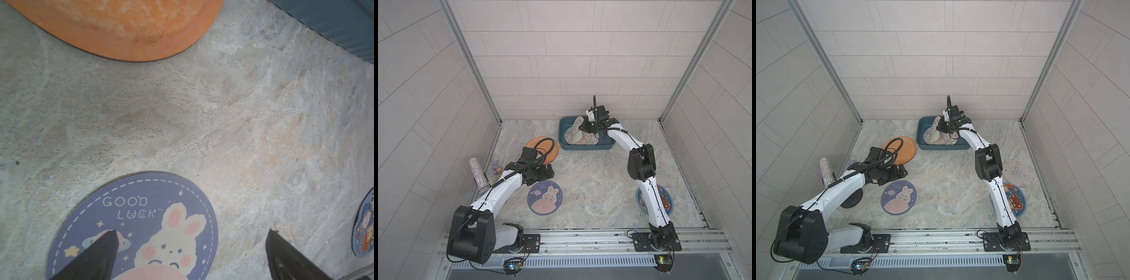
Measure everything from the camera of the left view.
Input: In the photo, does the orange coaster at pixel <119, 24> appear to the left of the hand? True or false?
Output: True
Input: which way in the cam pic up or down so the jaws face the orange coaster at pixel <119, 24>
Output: up
